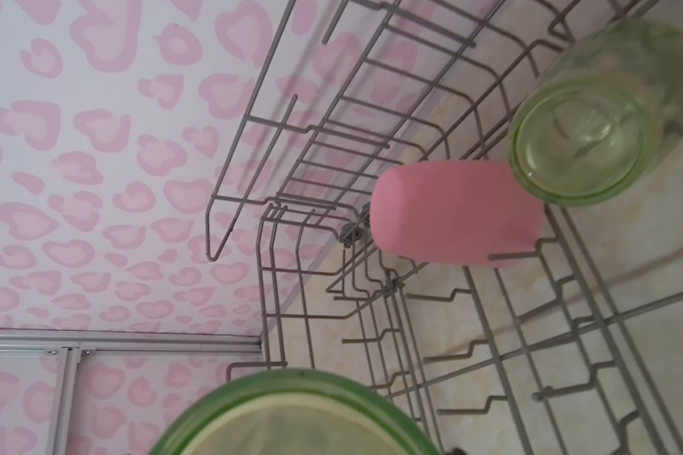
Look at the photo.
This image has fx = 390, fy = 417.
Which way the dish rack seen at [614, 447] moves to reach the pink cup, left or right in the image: left.
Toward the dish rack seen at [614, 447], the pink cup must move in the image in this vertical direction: down.
